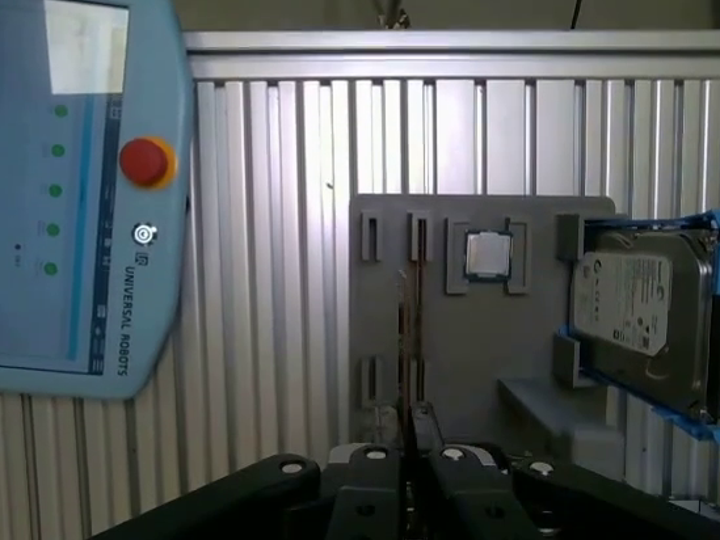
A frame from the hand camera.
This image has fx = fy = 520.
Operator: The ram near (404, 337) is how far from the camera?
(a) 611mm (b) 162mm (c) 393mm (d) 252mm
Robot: (c) 393mm
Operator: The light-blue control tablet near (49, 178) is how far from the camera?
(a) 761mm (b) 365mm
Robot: (b) 365mm
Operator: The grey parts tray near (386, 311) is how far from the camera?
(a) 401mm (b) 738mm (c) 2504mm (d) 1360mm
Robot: (a) 401mm
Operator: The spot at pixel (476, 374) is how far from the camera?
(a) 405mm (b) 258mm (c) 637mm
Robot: (a) 405mm
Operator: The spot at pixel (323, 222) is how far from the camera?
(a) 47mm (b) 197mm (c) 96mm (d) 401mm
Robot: (d) 401mm
